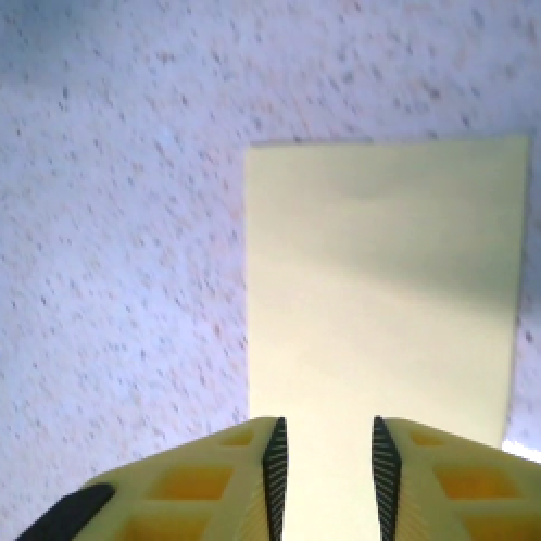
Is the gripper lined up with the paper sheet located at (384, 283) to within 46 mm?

Yes.

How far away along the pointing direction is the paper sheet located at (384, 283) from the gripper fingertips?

62 mm.

